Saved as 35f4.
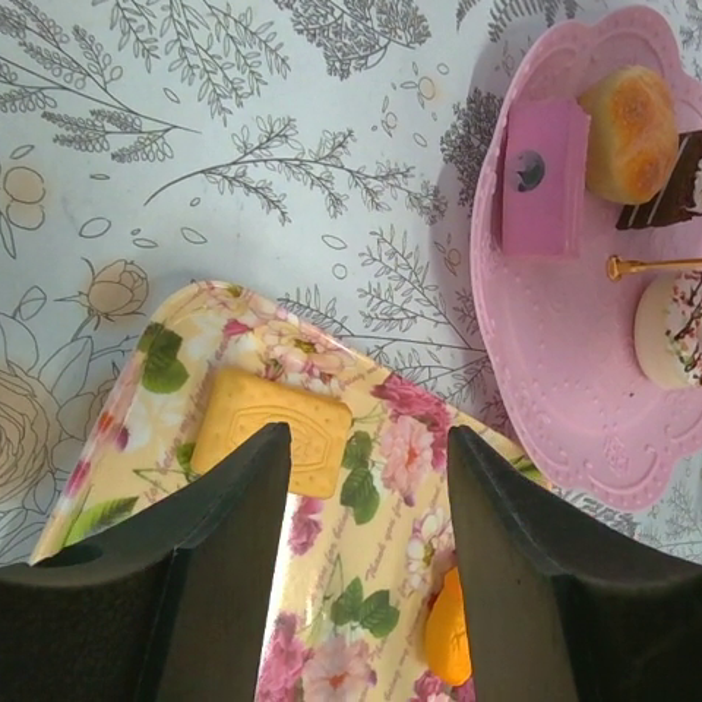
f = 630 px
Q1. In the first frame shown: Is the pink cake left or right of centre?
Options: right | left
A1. right

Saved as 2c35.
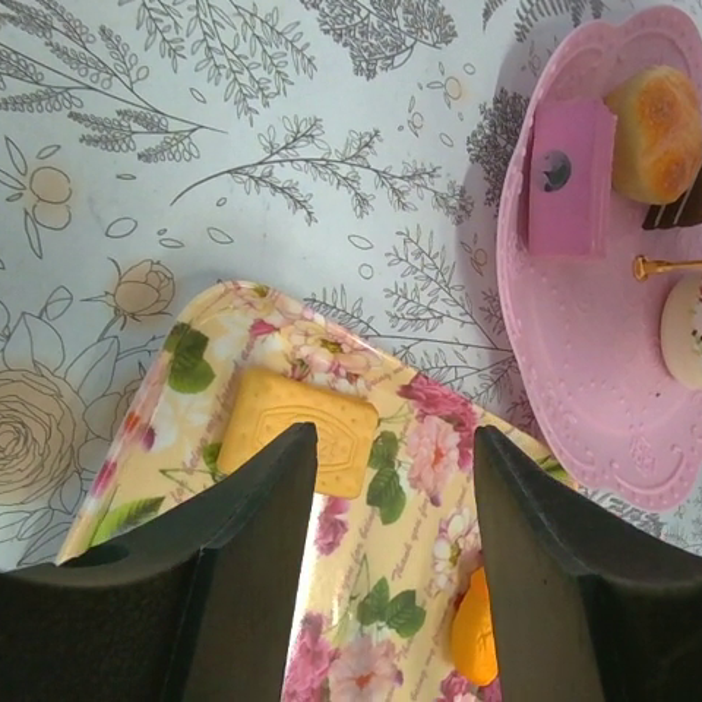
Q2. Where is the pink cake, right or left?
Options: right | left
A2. right

